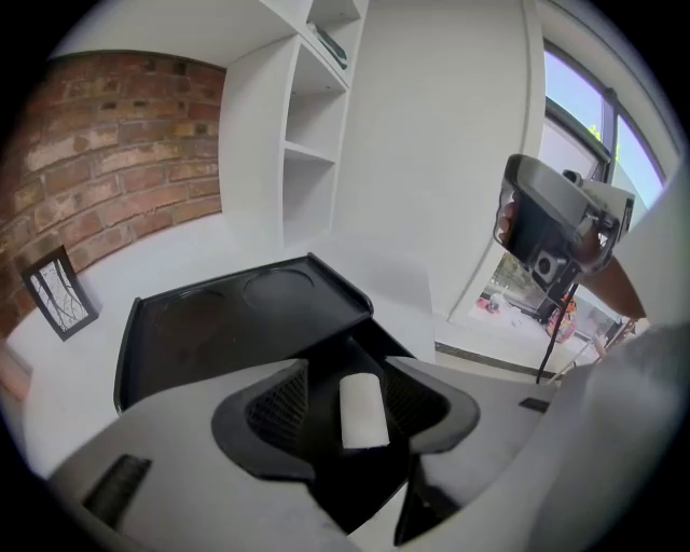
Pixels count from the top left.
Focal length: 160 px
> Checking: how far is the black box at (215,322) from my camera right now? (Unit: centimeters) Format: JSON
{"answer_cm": 13.0}
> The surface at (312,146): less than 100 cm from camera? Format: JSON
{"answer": true}
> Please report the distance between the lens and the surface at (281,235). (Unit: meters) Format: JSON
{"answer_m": 0.373}
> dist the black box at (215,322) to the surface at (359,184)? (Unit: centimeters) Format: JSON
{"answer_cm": 62.2}
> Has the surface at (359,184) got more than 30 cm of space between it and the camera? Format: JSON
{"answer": true}
